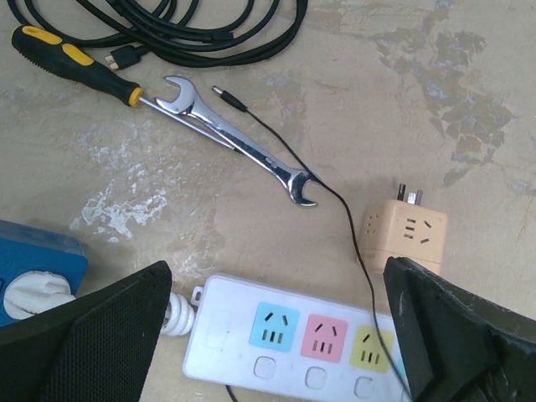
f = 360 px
### If the photo were rotated 360 degrees, which side would the beige adapter end up on, left or right?
right

### A vertical line starts at the photo's centre and slides sideways. To cross the beige adapter before reaching a side edge, which way should it slide, left or right?
right

